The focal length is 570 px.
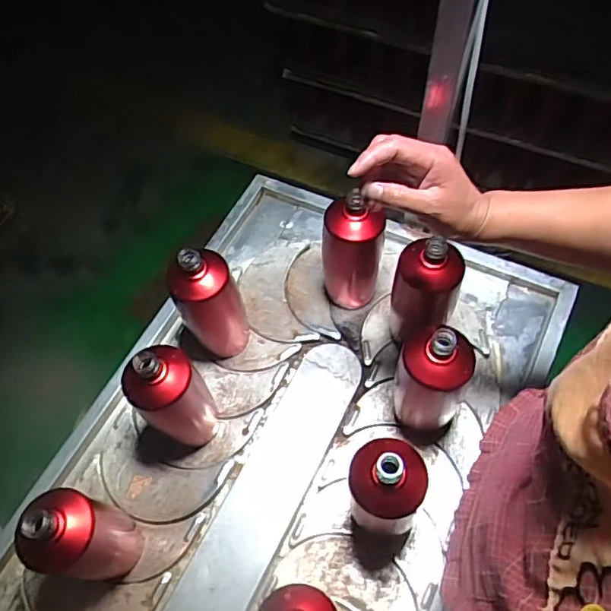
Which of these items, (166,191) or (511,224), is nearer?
(511,224)

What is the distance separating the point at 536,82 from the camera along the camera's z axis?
1325 mm

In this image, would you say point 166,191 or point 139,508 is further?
point 166,191

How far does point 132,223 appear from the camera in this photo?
6.297 feet

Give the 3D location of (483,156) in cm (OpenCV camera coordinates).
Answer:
(49.1, -41.0, 156.4)

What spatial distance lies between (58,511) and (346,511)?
0.334 m

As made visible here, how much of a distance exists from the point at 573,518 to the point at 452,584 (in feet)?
0.901

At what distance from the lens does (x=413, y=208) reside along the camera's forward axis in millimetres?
477

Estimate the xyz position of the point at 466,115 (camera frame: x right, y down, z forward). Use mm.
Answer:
(220, -261, 778)

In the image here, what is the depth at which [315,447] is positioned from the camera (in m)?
0.753

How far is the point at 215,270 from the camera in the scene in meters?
0.707

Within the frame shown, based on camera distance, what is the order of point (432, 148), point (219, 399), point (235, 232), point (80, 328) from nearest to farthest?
point (432, 148) < point (219, 399) < point (235, 232) < point (80, 328)

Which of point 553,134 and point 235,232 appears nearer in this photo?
point 235,232

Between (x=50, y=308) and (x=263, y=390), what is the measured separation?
117.7 centimetres

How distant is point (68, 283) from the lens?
1.719 m

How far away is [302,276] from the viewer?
90.3cm

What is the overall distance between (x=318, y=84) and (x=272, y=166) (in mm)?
339

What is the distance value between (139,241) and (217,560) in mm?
1450

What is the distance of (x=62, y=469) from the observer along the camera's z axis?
0.770m

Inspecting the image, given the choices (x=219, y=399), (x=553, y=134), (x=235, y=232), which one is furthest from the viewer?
(x=553, y=134)

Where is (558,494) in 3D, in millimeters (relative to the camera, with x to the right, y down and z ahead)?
(152, 113, 339)

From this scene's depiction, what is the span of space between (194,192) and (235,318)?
3.864 ft

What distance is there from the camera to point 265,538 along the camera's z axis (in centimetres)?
70.5
